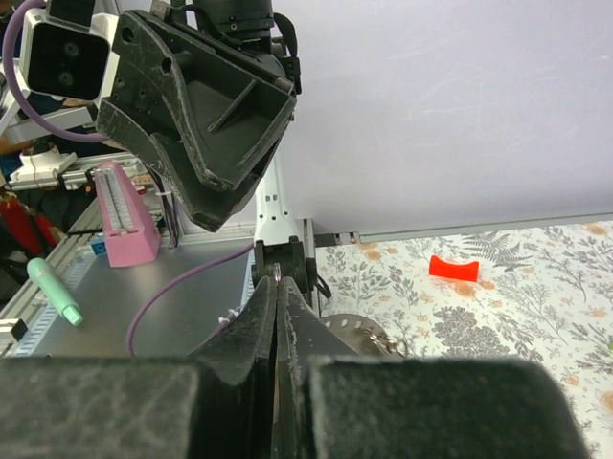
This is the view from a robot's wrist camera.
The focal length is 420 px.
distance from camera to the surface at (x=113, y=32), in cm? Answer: 23.6 cm
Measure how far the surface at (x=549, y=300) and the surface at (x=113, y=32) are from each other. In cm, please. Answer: 66.3 cm
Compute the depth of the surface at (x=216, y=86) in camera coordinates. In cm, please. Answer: 21.5 cm
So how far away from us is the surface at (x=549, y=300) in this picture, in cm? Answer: 63.9 cm
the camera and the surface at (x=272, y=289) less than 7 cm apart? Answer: nope
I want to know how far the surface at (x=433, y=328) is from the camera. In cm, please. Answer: 61.1 cm
